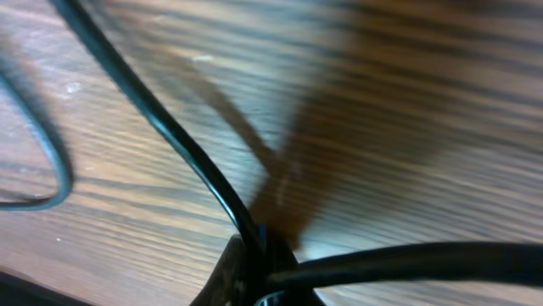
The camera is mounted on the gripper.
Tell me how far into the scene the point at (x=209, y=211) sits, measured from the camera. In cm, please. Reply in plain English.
The z-distance from the camera to the point at (x=209, y=211) is 9.4 centimetres.

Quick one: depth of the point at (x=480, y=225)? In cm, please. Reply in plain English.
Measured from the camera, the point at (x=480, y=225) is 6.8 centimetres away.

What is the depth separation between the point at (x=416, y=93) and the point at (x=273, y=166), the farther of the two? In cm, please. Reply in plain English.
Subtracting the depth of the point at (x=416, y=93) from that of the point at (x=273, y=166) gives 2.1 centimetres.

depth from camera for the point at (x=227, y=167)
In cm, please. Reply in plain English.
The point at (x=227, y=167) is at a depth of 7.8 centimetres.

